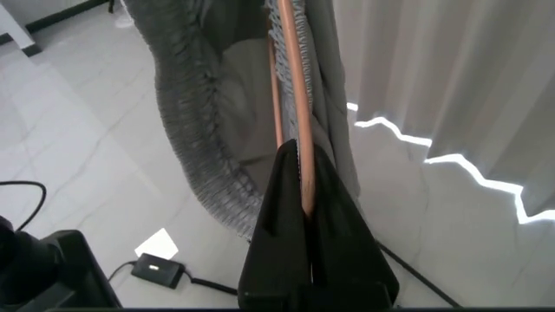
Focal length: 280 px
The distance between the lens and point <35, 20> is 3.2 m.
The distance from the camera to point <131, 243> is 1.3 m.
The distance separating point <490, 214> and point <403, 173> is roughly 0.4 m.
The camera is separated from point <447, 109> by 1.1 m.
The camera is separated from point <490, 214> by 1.1 m.
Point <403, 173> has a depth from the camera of 1.3 m.
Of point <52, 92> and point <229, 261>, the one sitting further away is point <52, 92>.
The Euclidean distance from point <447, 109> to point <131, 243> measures 1.5 m.
